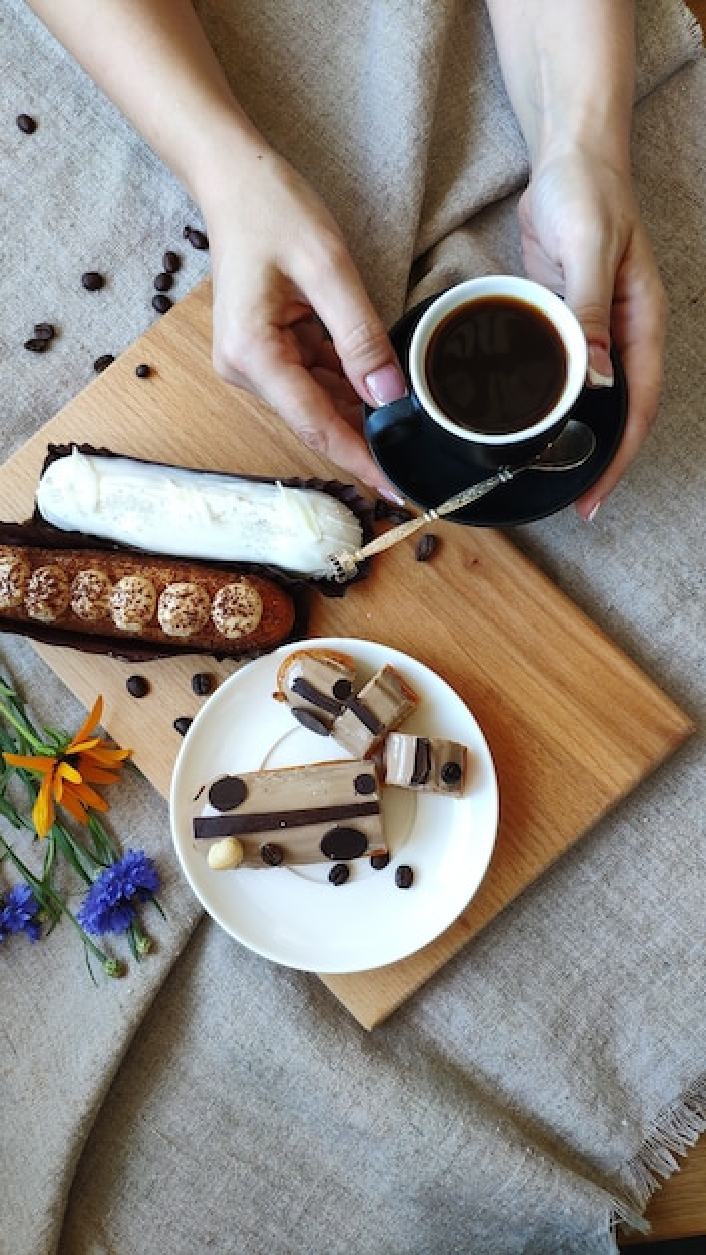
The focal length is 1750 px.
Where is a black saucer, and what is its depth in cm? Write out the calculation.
Location: (454, 468)
Edges: (372, 452), (610, 458)
Span in the image = √((610 - 372)² + (458 - 452)²) = 238 px
Actual span ≈ 9.9 cm
Depth = focal length · actual span / span in the image = 1750 · 9.9 / 238 = 72.8 cm
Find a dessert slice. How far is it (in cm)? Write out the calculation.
Location: (293, 814)
Edges: (193, 822), (380, 808)
Span in the image = √((380 - 193)² + (822 - 808)²) = 188 px
Actual span ≈ 8.1 cm
Depth = focal length · actual span / span in the image = 1750 · 8.1 / 188 = 75.4 cm
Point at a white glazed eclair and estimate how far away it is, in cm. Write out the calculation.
Location: (197, 514)
Edges: (37, 490), (362, 538)
Span in the image = √((362 - 37)² + (538 - 490)²) = 329 px
Actual span ≈ 14.4 cm
Depth = focal length · actual span / span in the image = 1750 · 14.4 / 329 = 76.6 cm
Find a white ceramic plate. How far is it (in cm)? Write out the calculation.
Location: (408, 818)
Edges: (203, 710), (452, 923)
Span in the image = √((452 - 203)² + (923 - 710)²) = 328 px
Actual span ≈ 14.3 cm
Depth = focal length · actual span / span in the image = 1750 · 14.3 / 328 = 76.3 cm
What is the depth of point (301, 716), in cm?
75.7
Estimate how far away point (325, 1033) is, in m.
0.789
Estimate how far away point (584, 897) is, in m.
0.780
